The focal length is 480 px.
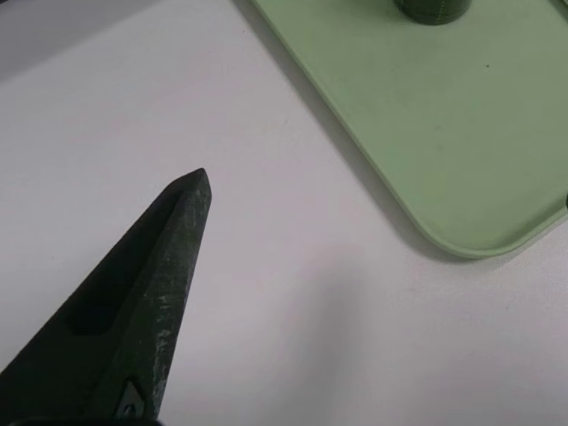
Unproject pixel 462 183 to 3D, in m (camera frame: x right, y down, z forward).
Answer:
(0.088, -0.014, 0.228)

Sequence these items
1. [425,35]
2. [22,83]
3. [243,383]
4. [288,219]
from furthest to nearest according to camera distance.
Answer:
[22,83] > [425,35] > [288,219] > [243,383]

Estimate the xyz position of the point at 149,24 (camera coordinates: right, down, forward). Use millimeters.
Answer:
(-74, -106, 281)

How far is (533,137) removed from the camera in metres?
0.231

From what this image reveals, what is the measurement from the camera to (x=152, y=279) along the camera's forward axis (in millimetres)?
87

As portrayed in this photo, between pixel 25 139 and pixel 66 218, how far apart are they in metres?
0.051

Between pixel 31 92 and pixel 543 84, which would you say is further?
pixel 31 92

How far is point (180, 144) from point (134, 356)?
0.609ft

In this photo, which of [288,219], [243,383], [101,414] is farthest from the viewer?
[288,219]

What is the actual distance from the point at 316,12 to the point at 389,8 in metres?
0.041

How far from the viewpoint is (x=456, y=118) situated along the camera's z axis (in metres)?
0.239

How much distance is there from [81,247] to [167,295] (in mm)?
165

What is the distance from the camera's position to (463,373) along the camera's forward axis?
0.667ft

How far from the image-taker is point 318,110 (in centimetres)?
25.2

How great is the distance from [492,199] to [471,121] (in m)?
0.043

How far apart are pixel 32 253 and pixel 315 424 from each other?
15.4cm

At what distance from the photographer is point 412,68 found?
25.1cm

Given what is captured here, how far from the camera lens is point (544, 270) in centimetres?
21.2

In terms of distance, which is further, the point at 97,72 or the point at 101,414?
the point at 97,72

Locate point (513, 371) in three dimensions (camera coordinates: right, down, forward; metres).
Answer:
(0.101, 0.070, 0.201)

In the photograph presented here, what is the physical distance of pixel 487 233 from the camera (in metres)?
0.219

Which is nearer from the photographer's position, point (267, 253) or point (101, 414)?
point (101, 414)

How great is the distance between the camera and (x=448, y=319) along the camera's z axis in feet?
0.693
